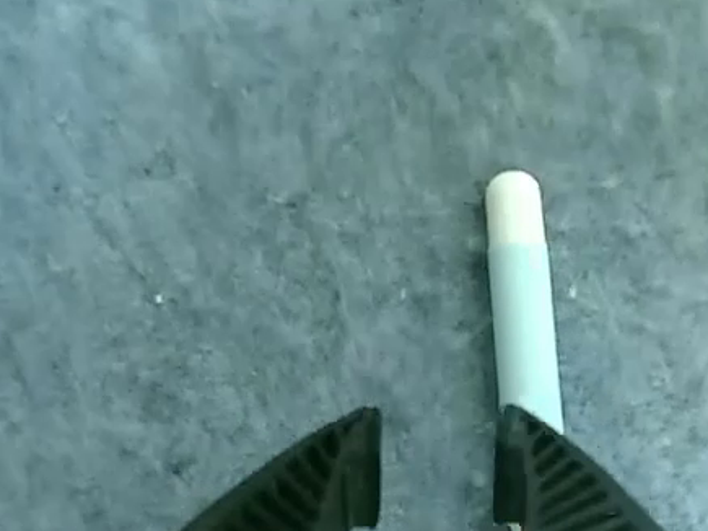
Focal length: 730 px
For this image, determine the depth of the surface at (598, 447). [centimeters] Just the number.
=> 14.5
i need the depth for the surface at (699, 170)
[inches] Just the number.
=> 5.8
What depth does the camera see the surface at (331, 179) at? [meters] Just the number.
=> 0.154
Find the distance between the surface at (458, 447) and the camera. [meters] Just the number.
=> 0.148
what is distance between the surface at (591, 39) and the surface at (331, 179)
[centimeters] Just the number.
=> 6.2
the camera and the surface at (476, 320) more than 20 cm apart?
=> No
